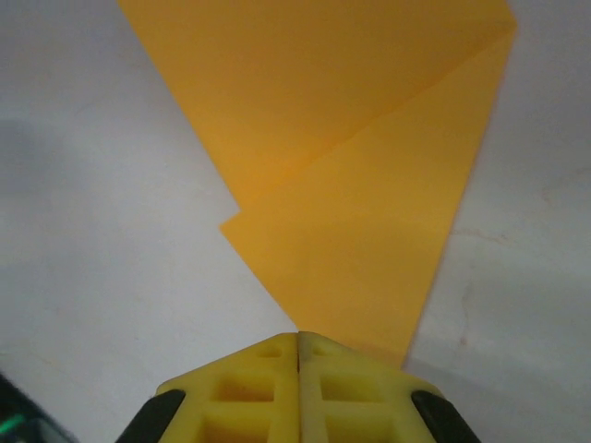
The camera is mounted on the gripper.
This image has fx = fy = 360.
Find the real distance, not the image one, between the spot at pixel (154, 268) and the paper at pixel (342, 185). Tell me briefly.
Estimated: 0.115m.
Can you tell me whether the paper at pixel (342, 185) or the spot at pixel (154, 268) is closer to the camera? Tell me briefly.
The paper at pixel (342, 185) is closer to the camera.
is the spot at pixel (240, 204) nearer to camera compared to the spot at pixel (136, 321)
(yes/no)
yes
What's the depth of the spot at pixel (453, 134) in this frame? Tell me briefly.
The depth is 0.104m.
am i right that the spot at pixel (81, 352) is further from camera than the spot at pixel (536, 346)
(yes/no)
yes
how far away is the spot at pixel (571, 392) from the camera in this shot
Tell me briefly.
I'd say 0.101m.
